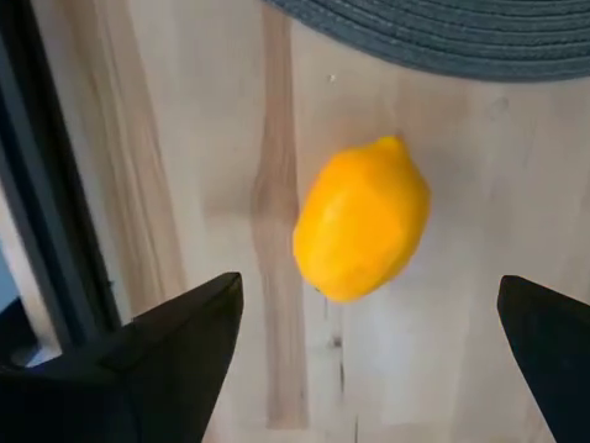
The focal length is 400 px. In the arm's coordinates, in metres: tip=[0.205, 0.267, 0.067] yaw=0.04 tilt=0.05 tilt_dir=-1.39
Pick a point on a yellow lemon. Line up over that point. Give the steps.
Yellow lemon: pixel (362, 219)
Where the gripper would land: (371, 236)
Gap right in the image ≈ -0.003 m
Gap up in the image ≈ 0.006 m
Image right, in the arm's axes = (cos(yaw), sin(yaw)) = (cos(0.04), sin(0.04)) = (0.999, 0.040)
Image up, in the arm's axes = (-sin(yaw), cos(yaw)) = (-0.040, 0.999)
Move = gap right × image right + gap up × image up = -0.003 × (0.999, 0.040) + 0.006 × (-0.040, 0.999) = (-0.003, 0.006) m
Target = tip + move = (0.205, 0.267) + (-0.003, 0.006) = (0.202, 0.273) m
Length of the move = √((-0.003)² + 0.006²) = 0.007 m
Lined up before the move (within 0.02 m)? 0.007 < 0.02, so yes
